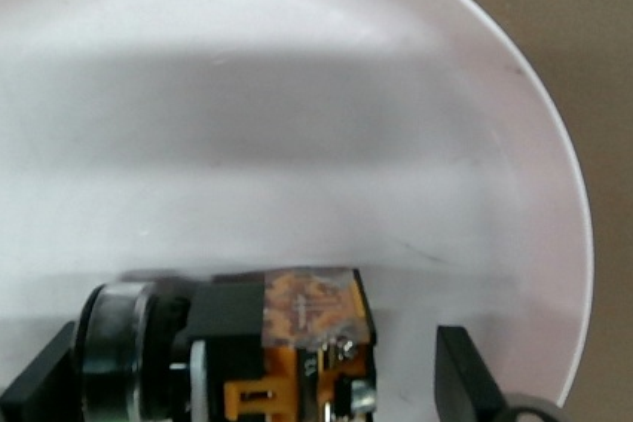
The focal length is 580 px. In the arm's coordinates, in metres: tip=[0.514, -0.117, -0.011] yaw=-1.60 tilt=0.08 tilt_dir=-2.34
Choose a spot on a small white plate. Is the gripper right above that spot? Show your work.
Small white plate: at (162, 83)
Where the gripper would land: (271, 339)
Gap right in the image ≈ -0.025 m
Gap up in the image ≈ 0.074 m
Image right, in the arm's axes = (cos(yaw), sin(yaw)) = (cos(-1.60), sin(-1.60)) = (-0.029, -1.000)
Image up, in the arm's axes = (-sin(yaw), cos(yaw)) = (1.000, -0.029)
Move = gap right × image right + gap up × image up = -0.025 × (-0.029, -1.000) + 0.074 × (1.000, -0.029) = (0.075, 0.023) m
New position = tip + move = (0.514, -0.117) + (0.075, 0.023) = (0.589, -0.094) m
Distance to move = √(0.075² + 0.023²) = 0.078 m
Lined up (within 0.02 m)? 0.078 ≥ 0.02, so no
